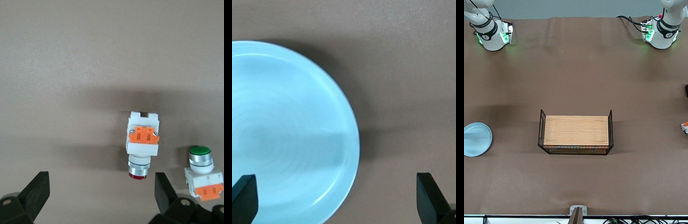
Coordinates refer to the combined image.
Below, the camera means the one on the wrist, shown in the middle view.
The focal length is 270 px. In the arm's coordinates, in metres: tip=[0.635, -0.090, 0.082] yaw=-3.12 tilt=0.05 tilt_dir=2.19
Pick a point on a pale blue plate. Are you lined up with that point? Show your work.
Pale blue plate: pixel (247, 135)
Going straight down, the gripper lands at: (339, 129)
Error right in the picture: about -0.086 m
Error up in the picture: about -0.005 m
Picture right, in the arm's axes = (cos(yaw), sin(yaw)) = (cos(-3.12), sin(-3.12)) = (-1.000, -0.022)
Picture up, in the arm's axes = (-sin(yaw), cos(yaw)) = (0.022, -1.000)
Move = error right * picture right + error up * picture up = -0.086 * (-1.000, -0.022) + (-0.005) * (0.022, -1.000) = (0.086, 0.007) m
Goal = tip + move = (0.635, -0.090) + (0.086, 0.007) = (0.721, -0.083) m
Length of the move = sqrt(0.086^2 + 0.007^2) = 0.086 m
Lined up (within 0.02 m)? 0.086 >= 0.02, so no
